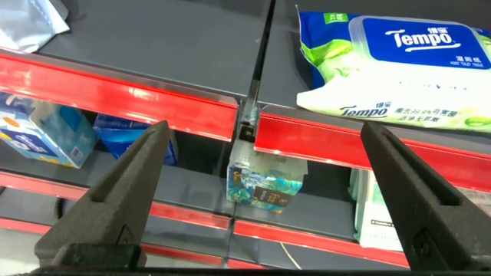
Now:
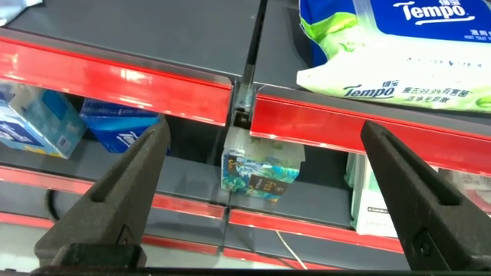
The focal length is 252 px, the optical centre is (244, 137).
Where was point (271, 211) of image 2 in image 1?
[276, 222]
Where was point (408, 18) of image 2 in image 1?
[399, 45]
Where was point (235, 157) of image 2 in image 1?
[240, 169]
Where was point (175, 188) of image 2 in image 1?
[180, 198]
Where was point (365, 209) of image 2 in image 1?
[369, 222]
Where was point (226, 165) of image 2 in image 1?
[232, 176]
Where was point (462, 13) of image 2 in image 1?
[448, 40]
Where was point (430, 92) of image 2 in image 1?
[421, 112]
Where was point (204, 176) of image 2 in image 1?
[209, 187]
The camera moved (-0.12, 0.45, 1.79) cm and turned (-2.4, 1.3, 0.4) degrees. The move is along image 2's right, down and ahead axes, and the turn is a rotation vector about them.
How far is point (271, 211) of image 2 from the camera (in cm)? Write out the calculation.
In image 1: (276, 222)
Lens distortion: small
Corrected for the turn = (276, 222) rotated by (2.4, -1.3, -0.4) degrees = (270, 210)
Disparity in x = 270 - 271 = -1 px, too small to triangulate
Depth ≈ 58.4 cm
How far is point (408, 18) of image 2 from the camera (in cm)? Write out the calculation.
In image 1: (399, 45)
Lens distortion: small
Corrected for the turn = (399, 45) rotated by (2.4, -1.3, -0.4) degrees = (393, 33)
Disparity in x = 393 - 408 = -15 px
Pixels from centre = 393 - 244 = 149 px
Depth = (focal length * move right - pixels from centre * move ahead) / disparity = (252 * (-0.12) - 149 * 1.79) / (-15) = (-30.24 - 266.71) / (-15) = -296.95 / (-15) = 19.8 cm
